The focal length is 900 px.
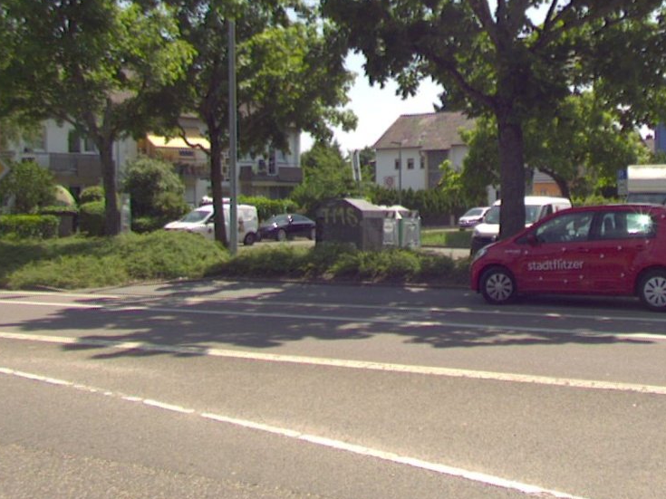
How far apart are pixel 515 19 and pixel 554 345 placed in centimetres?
781

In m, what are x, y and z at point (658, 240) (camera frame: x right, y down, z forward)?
(4.48, -0.12, 12.16)

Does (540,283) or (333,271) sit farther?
(333,271)

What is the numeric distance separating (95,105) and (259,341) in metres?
13.2

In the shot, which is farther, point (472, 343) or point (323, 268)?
point (323, 268)

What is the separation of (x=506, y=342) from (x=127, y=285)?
35.5 ft

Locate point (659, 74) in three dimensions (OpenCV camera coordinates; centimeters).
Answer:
(585, -303, 1564)

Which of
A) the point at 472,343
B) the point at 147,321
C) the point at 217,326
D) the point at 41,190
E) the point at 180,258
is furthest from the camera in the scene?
the point at 41,190

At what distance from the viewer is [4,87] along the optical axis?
2110cm

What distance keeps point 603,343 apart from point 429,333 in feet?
6.88

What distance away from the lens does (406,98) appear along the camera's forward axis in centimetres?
2074

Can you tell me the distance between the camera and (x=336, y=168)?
184ft

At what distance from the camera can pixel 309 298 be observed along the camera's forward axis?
16272mm

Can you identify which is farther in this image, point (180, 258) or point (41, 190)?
point (41, 190)

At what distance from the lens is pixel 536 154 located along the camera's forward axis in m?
38.3

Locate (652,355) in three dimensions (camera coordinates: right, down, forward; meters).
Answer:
(3.19, 1.02, 8.84)

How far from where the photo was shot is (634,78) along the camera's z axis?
607 inches

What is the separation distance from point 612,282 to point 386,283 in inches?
211

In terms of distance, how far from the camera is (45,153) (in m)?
47.0

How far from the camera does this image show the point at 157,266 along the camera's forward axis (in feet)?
64.4

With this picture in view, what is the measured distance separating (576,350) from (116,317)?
689 cm

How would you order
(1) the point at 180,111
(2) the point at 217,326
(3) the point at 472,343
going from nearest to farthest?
(3) the point at 472,343
(2) the point at 217,326
(1) the point at 180,111

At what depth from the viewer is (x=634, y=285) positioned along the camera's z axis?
12309 mm
